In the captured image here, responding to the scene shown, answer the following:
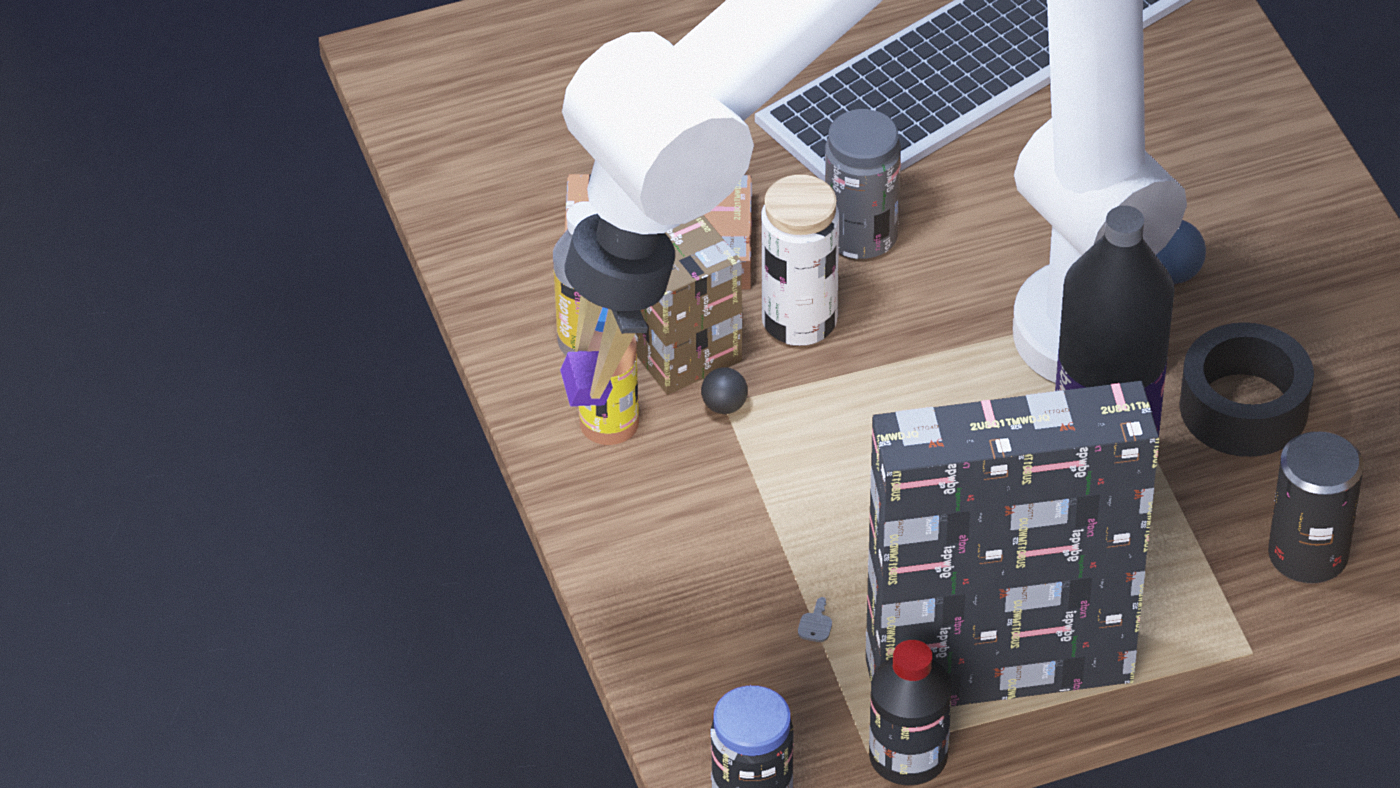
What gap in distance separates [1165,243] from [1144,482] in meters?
0.37

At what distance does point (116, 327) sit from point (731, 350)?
1.29 meters

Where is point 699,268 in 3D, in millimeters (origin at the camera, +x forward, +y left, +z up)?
(3503, 0, 105)

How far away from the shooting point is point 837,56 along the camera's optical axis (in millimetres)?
3852

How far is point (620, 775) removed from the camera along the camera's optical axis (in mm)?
4267

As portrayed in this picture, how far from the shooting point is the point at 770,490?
11.506 ft

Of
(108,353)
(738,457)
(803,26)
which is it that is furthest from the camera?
(108,353)

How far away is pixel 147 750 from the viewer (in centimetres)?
429.6

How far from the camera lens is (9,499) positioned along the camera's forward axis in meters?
4.52

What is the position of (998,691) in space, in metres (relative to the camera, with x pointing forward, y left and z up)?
(3.349, -0.238, -0.237)

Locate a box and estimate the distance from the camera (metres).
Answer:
(695, 310), 3.522 metres

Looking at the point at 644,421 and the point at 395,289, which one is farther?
the point at 395,289

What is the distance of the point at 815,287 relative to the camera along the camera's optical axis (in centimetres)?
355.8

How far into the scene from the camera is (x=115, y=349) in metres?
4.66

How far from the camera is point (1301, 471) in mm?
3356

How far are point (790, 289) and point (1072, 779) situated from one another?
0.90m

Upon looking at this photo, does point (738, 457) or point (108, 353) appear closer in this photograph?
point (738, 457)

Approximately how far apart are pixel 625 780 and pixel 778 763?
1077mm

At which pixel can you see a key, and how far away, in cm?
(815,623), 340.9 cm
